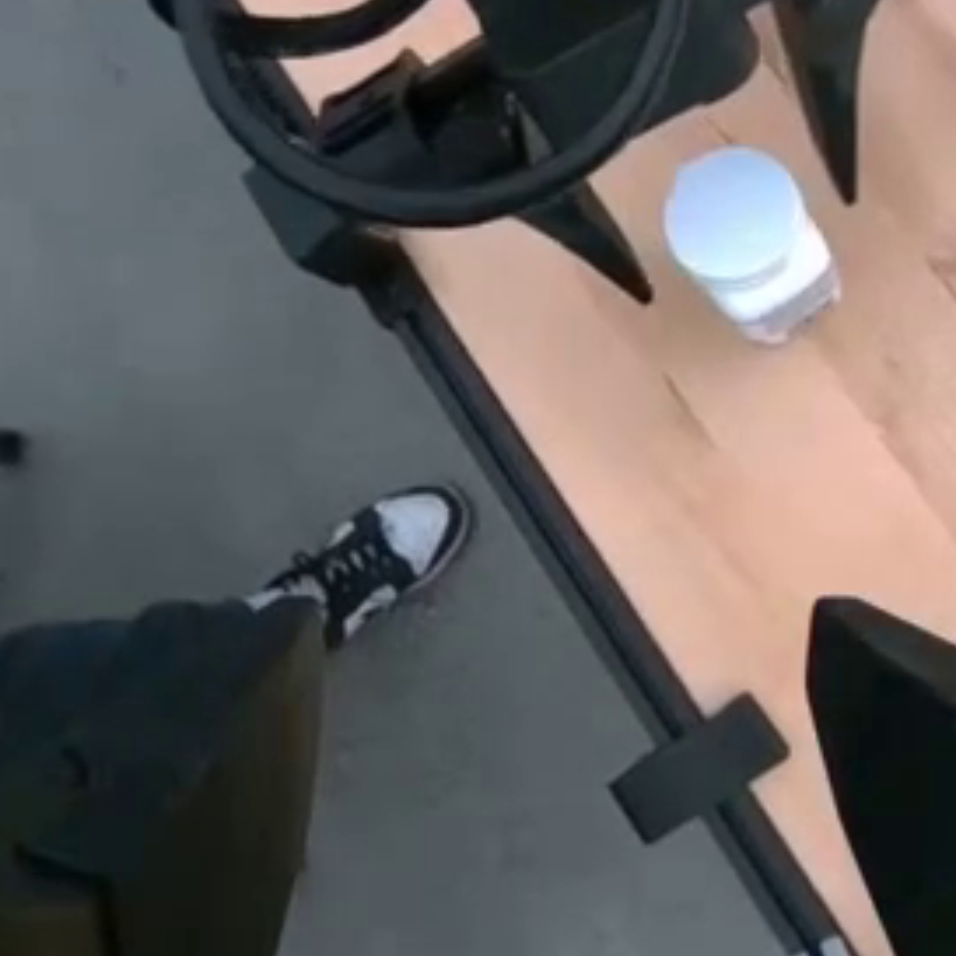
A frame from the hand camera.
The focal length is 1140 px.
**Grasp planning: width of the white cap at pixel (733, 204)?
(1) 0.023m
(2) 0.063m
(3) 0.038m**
3

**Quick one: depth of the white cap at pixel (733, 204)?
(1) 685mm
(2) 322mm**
2

